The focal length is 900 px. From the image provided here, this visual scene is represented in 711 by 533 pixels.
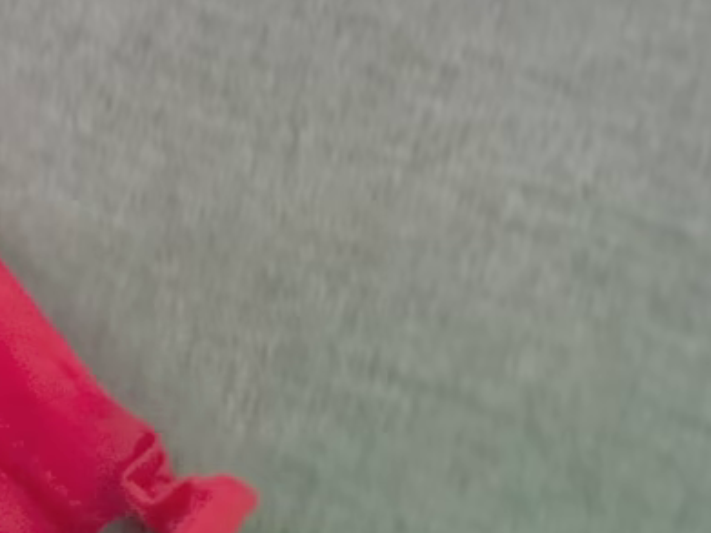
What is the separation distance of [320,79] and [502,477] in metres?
0.058

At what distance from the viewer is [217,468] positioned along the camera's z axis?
0.363 feet

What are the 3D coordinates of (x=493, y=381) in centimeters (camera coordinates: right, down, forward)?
(1.7, 1.5, 12.2)

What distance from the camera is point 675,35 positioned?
0.465ft

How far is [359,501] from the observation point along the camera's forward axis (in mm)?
114

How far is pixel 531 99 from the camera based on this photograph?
0.134 metres

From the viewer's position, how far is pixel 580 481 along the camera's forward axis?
0.395 feet

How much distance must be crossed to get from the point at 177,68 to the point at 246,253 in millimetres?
28

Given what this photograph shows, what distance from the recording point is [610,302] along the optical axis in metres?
0.128

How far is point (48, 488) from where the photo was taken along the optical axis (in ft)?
0.336

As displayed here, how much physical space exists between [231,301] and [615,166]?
55mm

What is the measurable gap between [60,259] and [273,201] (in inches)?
1.14

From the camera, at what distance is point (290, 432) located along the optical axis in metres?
0.114

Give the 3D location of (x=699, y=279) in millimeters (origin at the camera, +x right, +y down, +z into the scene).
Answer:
(44, 2, 131)

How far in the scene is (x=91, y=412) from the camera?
10.3 cm

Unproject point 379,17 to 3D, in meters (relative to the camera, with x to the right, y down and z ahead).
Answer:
(0.003, -0.034, 0.133)

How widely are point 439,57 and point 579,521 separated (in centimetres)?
6.4
